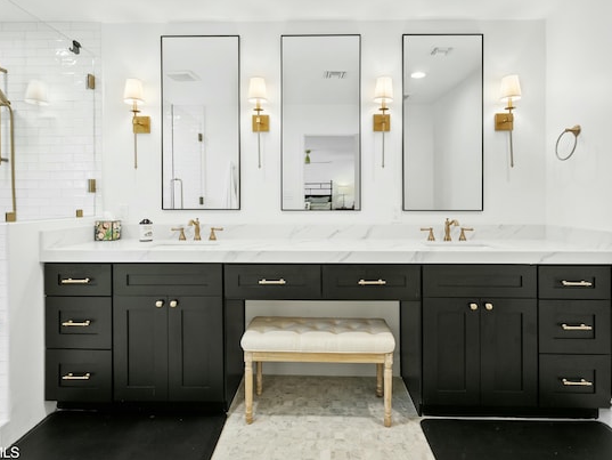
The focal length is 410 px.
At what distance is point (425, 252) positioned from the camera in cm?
213

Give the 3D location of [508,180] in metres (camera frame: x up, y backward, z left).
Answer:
(0.33, -2.78, -1.36)

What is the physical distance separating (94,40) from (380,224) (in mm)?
2298

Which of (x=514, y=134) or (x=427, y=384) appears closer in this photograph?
(x=427, y=384)

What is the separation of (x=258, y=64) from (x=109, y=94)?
40.7 inches

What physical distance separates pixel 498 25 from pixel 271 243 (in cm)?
208

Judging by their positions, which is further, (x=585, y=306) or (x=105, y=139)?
(x=105, y=139)

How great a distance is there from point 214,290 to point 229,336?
0.93ft

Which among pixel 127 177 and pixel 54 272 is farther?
pixel 127 177

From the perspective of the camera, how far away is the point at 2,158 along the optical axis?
2.31 m

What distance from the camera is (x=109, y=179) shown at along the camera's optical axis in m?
2.83

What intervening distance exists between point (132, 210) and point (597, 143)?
9.30ft

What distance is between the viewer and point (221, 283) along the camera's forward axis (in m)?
2.16

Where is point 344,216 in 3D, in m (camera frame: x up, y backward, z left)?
(0.09, -2.80, -0.26)

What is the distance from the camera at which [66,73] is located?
2.63 m

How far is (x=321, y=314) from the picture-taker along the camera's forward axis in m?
2.80

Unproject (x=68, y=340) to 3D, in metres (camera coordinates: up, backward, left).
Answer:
(-0.58, -2.17, 1.25)

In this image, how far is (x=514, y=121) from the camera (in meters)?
2.77

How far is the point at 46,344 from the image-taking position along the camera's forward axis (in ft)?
7.12

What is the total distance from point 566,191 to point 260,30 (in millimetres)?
2207

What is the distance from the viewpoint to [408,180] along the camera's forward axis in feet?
9.12
